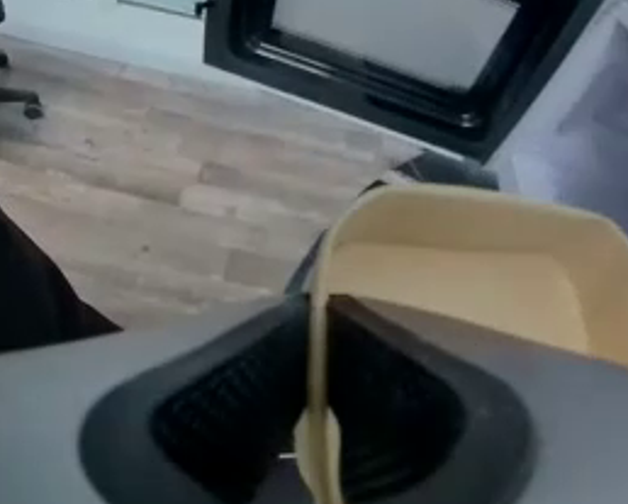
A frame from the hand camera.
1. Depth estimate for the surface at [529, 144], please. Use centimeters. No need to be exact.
34 cm
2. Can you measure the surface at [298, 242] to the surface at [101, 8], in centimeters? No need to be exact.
130 cm
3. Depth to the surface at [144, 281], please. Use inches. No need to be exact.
37 in
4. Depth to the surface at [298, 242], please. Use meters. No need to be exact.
1.11 m
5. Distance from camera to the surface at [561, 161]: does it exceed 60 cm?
no
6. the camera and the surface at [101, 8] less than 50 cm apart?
no
